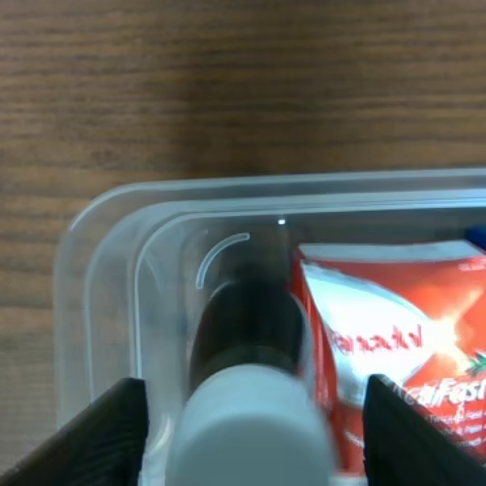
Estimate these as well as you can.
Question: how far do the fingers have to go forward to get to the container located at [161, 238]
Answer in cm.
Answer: 9.9 centimeters

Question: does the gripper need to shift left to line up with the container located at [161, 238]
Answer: Yep

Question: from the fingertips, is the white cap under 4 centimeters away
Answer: Yep

